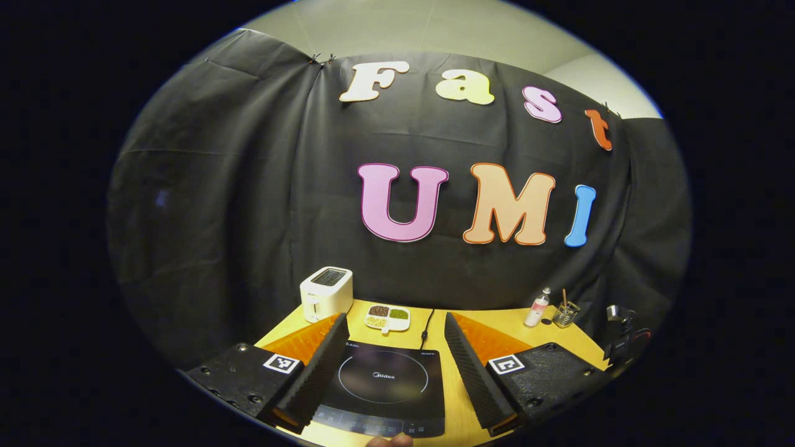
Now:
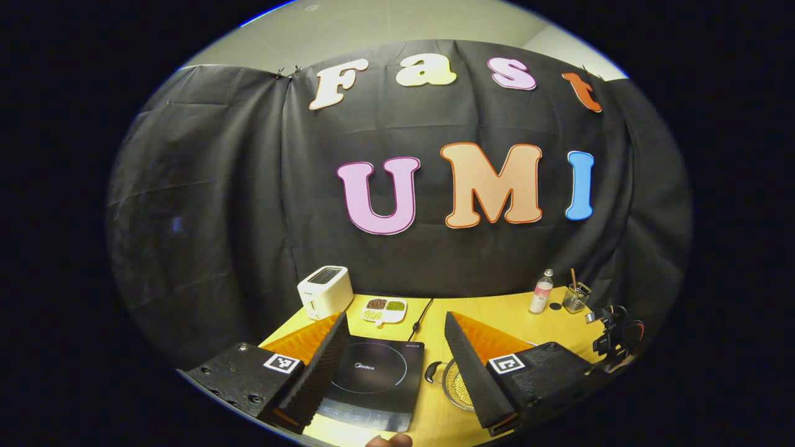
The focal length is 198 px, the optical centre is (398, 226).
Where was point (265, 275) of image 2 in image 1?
[257, 269]
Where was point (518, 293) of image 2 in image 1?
[513, 309]
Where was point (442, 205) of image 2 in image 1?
[460, 220]
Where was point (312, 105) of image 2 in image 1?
[342, 97]
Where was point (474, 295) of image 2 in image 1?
[472, 308]
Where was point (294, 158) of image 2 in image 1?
[312, 148]
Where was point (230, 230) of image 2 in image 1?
[229, 213]
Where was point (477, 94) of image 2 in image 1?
[509, 119]
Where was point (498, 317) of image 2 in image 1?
[496, 329]
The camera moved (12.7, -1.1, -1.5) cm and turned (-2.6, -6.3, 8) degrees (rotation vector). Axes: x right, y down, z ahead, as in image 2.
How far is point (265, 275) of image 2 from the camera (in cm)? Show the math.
In image 1: (257, 269)
Lens distortion: too large to triangulate
Depth by eye ≈ 69.4 cm
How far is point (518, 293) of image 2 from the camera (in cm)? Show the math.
In image 1: (513, 309)
Lens distortion: too large to triangulate
Depth by eye ≈ 66.3 cm
